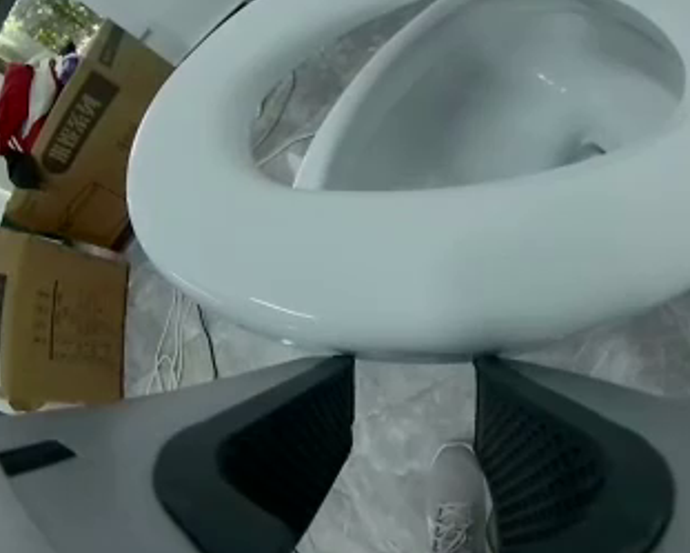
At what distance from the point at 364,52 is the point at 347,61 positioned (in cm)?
6.5

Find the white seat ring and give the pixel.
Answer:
(480, 269)

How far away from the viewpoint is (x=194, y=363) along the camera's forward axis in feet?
3.386

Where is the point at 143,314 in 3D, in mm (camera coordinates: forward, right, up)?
(1274, -780, -168)

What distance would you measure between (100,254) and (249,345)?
1000mm

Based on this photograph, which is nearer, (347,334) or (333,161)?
(347,334)

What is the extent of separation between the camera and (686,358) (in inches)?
14.61

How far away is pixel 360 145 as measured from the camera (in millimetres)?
300

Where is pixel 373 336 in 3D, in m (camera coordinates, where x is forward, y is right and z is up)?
(0.117, 0.010, -0.021)

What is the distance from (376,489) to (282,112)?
1.071m

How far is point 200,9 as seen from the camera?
1296 millimetres

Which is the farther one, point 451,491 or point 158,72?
point 158,72

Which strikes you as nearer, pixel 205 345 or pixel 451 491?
pixel 451 491

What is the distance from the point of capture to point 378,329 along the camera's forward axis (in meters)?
0.116

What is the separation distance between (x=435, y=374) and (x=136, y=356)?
115.5 cm

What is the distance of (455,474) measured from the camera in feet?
1.803

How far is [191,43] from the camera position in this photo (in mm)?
1437

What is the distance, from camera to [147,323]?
4.069ft
